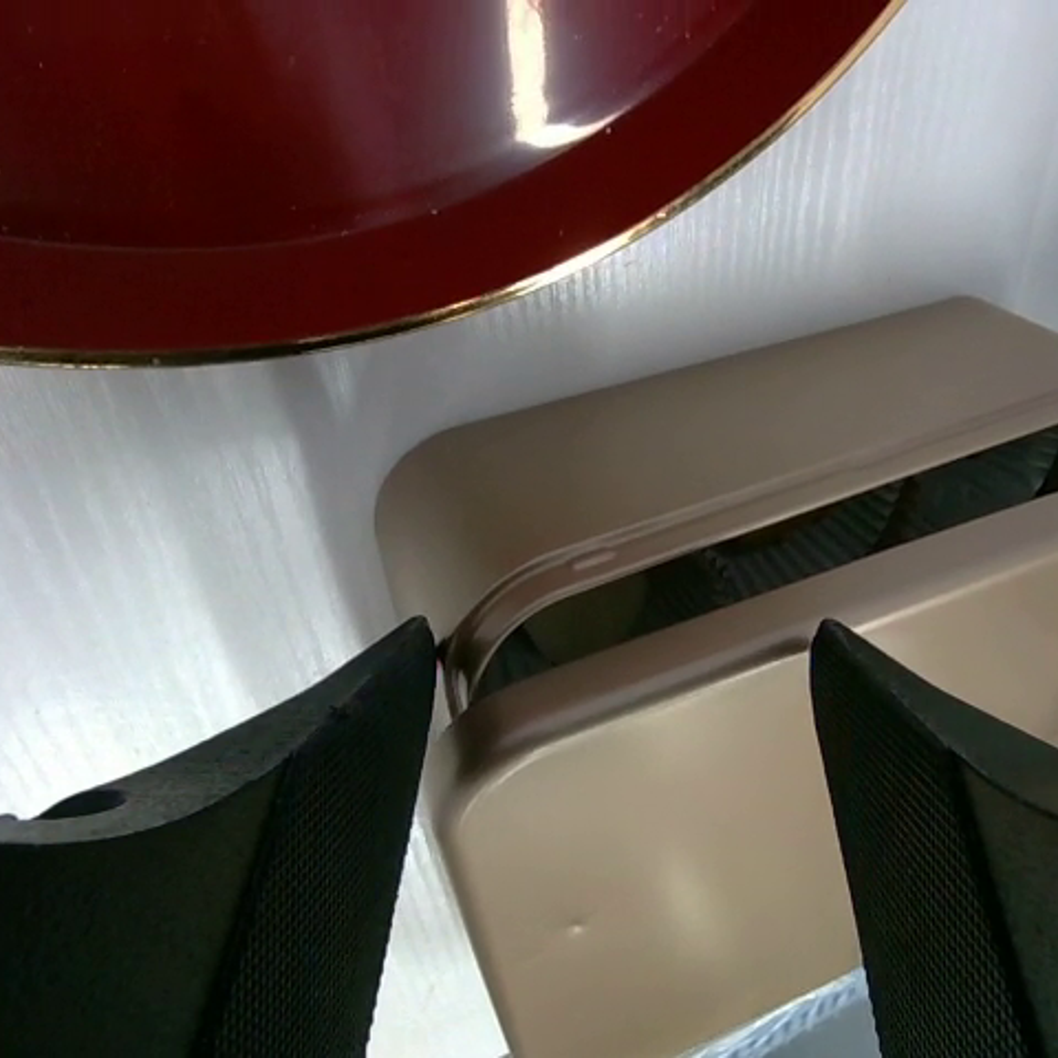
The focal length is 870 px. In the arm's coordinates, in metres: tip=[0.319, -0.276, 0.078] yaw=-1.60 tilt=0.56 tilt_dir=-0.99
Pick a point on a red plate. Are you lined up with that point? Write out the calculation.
Red plate: at (181, 181)
Spot straight below the gripper: (621, 639)
Offset right in the picture ~ -0.049 m
Offset up in the picture ~ 0.070 m
Picture right, in the arm's axes = (cos(yaw), sin(yaw)) = (cos(-1.60), sin(-1.60)) = (-0.029, -1.000)
Picture up, in the arm's axes = (-sin(yaw), cos(yaw)) = (1.000, -0.029)
Move = offset right * picture right + offset up * picture up = -0.049 * (-0.029, -1.000) + 0.070 * (1.000, -0.029) = (0.071, 0.047) m
Target = tip + move = (0.319, -0.276) + (0.071, 0.047) = (0.390, -0.229) m
Length of the move = sqrt(0.071**2 + 0.047**2) = 0.085 m
Lined up (within 0.02 m)? 0.085 >= 0.02, so no
